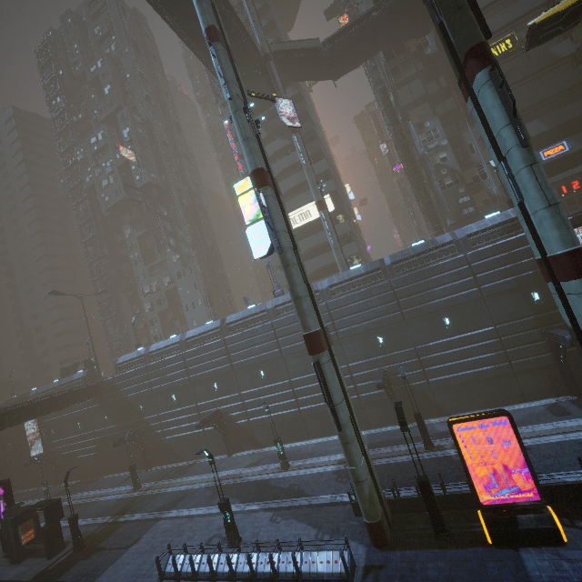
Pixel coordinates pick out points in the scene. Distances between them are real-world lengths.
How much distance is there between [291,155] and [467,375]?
34.2 meters

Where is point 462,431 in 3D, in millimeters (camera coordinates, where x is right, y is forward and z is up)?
(12159, 20641, -9966)

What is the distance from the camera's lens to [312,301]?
15289mm

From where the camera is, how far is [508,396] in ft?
72.7

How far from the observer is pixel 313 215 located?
39.3 metres

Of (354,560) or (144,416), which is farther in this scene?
(144,416)

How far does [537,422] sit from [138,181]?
60.3 m

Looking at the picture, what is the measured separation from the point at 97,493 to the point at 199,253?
1440 inches

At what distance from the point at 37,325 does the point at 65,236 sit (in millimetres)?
21556

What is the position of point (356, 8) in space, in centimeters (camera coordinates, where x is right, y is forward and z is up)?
(896, 4009, 3890)

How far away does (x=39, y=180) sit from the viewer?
229ft

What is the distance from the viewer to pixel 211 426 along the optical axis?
31938 mm

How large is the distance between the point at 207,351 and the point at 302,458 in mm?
14702

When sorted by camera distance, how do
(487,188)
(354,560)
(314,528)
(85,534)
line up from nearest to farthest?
(354,560), (314,528), (85,534), (487,188)

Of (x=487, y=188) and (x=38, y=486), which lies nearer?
(x=487, y=188)

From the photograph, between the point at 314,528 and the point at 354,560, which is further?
the point at 314,528

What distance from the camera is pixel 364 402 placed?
25.9m

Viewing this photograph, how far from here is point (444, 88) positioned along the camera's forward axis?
34.7 meters

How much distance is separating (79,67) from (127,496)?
76919mm

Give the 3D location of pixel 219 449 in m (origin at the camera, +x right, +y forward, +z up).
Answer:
(-7.80, 31.81, -17.35)

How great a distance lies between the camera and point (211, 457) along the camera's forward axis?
1717 cm

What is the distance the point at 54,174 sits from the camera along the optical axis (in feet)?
242

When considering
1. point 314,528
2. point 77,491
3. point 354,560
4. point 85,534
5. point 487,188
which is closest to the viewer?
point 354,560
